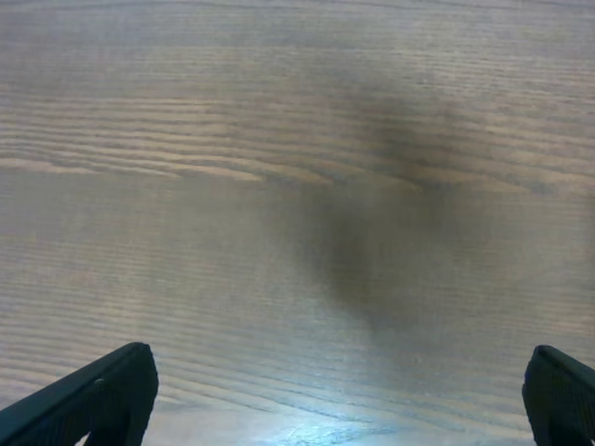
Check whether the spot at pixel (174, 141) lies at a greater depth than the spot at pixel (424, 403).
Yep

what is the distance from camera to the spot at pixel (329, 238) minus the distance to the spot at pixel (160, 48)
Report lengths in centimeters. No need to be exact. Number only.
-10

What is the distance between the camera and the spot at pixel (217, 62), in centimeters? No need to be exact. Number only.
40

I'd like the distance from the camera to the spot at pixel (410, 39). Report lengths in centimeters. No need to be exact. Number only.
37

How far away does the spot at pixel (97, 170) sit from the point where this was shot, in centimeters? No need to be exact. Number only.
38

